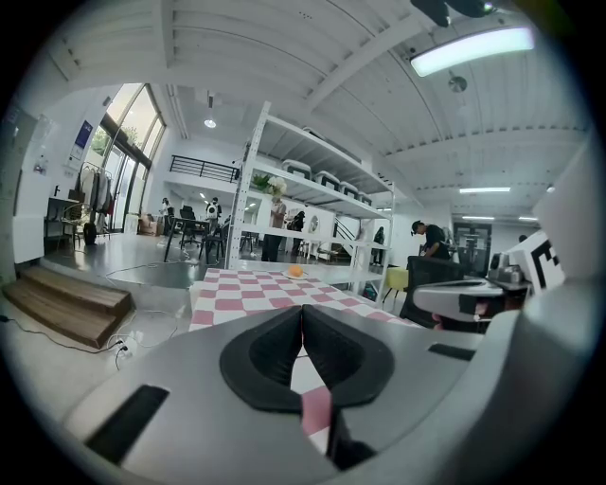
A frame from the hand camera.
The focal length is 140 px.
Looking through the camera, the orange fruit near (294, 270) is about 0.81 metres away.
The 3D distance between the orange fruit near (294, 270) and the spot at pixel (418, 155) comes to 3.24 metres.
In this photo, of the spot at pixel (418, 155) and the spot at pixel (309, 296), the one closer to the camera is the spot at pixel (309, 296).
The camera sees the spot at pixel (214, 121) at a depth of 3.78 metres.
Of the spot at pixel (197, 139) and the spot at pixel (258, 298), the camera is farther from the spot at pixel (197, 139).
